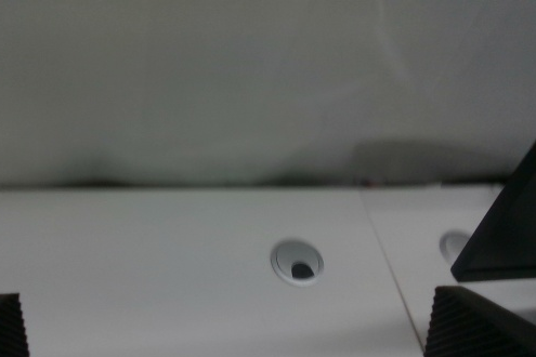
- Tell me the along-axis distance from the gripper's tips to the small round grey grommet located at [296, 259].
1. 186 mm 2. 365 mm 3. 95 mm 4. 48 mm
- 2.
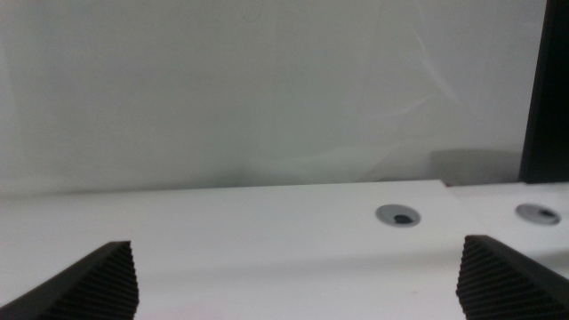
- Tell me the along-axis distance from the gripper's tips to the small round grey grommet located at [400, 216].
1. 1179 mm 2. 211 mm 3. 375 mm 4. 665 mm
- 3.
